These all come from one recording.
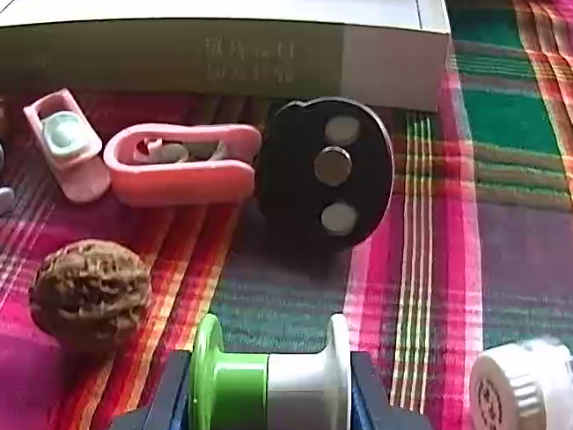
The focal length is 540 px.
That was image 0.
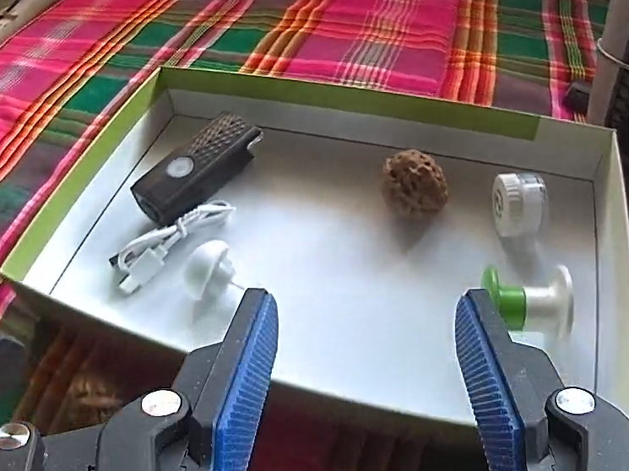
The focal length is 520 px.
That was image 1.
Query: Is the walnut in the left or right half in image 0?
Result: Left
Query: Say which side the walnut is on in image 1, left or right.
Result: Right
